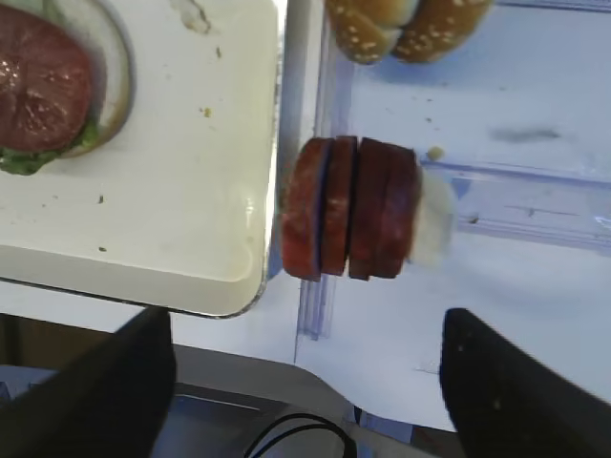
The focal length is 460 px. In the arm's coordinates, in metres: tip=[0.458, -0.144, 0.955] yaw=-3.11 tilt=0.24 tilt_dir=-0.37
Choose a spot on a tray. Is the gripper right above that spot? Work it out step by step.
Tray: at (173, 277)
Where the gripper would land: (345, 246)
Gap right in the picture ≈ -0.107 m
Gap up in the picture ≈ -0.047 m
Picture right, in the arm's axes = (cos(yaw), sin(yaw)) = (cos(-3.11), sin(-3.11)) = (-1.000, -0.032)
Picture up, in the arm's axes = (-sin(yaw), cos(yaw)) = (0.032, -1.000)
Move = gap right × picture right + gap up × picture up = -0.107 × (-1.000, -0.032) + (-0.047) × (0.032, -1.000) = (0.105, 0.050) m
New position = tip + move = (0.458, -0.144) + (0.105, 0.050) = (0.563, -0.094) m
Length of the move = √(0.105² + 0.050²) = 0.116 m
Lined up (within 0.02 m)? 0.116 ≥ 0.02, so no
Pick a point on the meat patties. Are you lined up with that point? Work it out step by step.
Meat patties: at (337, 209)
Where the gripper would land: (345, 246)
Gap right in the picture ≈ -0.004 m
Gap up in the picture ≈ 0.015 m
Picture right, in the arm's axes = (cos(yaw), sin(yaw)) = (cos(-3.11), sin(-3.11)) = (-1.000, -0.032)
Picture up, in the arm's axes = (-sin(yaw), cos(yaw)) = (0.032, -1.000)
Move = gap right × picture right + gap up × picture up = -0.004 × (-1.000, -0.032) + 0.015 × (0.032, -1.000) = (0.004, -0.015) m
New position = tip + move = (0.458, -0.144) + (0.004, -0.015) = (0.462, -0.159) m
Length of the move = √(0.004² + (-0.015)²) = 0.016 m
Lined up (within 0.02 m)? 0.016 < 0.02, so yes
